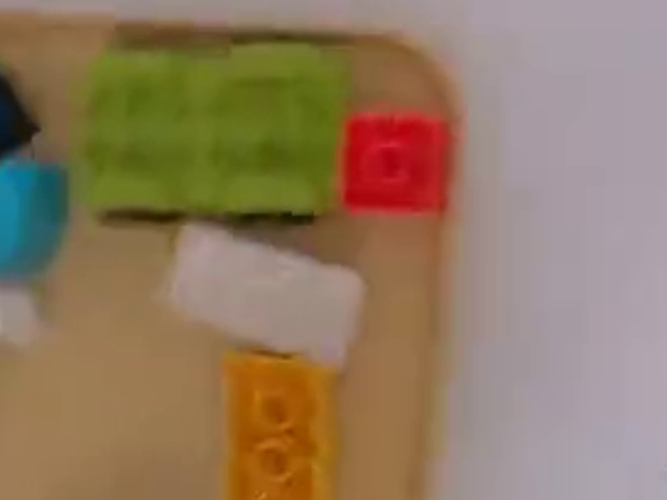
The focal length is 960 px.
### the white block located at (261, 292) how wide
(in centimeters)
3.4 centimeters

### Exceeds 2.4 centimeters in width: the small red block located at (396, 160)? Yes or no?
yes

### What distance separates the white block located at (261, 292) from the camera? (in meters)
0.321 meters

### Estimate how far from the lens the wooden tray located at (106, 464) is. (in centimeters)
34.6 centimeters

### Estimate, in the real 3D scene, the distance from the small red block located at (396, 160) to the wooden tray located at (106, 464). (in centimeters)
15.4 centimeters

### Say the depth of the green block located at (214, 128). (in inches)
12.7 inches

